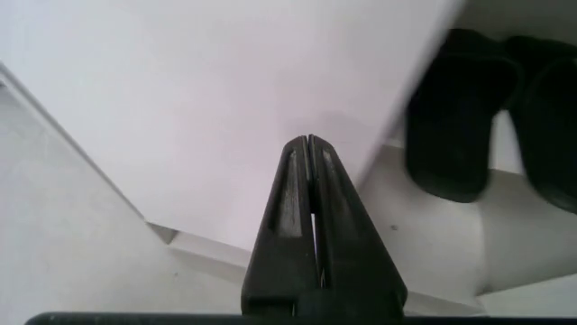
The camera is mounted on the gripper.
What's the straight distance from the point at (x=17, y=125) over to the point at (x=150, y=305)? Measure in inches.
19.1 inches
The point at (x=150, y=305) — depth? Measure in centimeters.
46.8 centimeters
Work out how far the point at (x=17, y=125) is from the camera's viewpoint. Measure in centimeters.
61.4 centimeters
